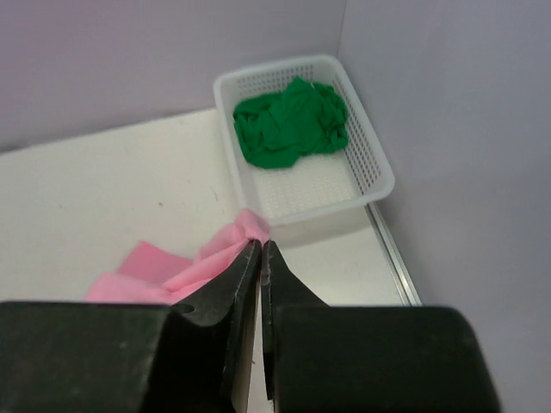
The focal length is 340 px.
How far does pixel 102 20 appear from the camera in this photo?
55.1 cm

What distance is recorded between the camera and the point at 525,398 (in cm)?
41.8

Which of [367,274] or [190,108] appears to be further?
[190,108]

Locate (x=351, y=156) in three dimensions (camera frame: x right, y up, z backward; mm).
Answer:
(151, 110, -671)

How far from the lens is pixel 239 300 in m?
0.08

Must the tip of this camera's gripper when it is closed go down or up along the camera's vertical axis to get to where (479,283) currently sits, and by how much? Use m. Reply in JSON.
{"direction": "down", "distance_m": 0.080}

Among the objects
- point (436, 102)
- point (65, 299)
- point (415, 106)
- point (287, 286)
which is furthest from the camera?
point (65, 299)

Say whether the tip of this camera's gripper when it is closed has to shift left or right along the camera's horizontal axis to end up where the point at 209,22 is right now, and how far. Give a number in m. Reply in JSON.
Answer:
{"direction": "left", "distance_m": 0.113}

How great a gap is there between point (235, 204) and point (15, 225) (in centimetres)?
44.2

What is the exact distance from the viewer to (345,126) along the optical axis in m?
0.68

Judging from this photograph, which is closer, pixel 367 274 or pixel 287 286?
pixel 287 286

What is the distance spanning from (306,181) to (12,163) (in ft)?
2.10

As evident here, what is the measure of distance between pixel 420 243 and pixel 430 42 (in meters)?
0.32

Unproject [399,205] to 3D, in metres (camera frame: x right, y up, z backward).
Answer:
(0.226, 0.012, -0.616)

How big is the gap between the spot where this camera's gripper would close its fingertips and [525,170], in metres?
0.32

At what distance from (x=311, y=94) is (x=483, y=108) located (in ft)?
1.26

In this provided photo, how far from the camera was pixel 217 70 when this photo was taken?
0.70m

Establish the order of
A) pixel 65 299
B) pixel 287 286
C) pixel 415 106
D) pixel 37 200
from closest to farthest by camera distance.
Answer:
pixel 287 286 < pixel 415 106 < pixel 65 299 < pixel 37 200

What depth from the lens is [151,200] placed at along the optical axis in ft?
2.23

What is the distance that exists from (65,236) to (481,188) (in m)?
0.71

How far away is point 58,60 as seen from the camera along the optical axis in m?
0.59

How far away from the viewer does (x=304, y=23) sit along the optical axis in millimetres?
650

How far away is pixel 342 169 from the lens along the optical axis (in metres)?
0.69

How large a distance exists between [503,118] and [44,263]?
75.6 cm

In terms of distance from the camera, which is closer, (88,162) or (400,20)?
(400,20)

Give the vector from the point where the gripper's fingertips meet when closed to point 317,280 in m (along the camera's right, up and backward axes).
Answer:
(0.080, -0.105, -0.452)

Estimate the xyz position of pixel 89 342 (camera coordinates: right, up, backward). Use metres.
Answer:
(-0.018, -0.013, -0.032)
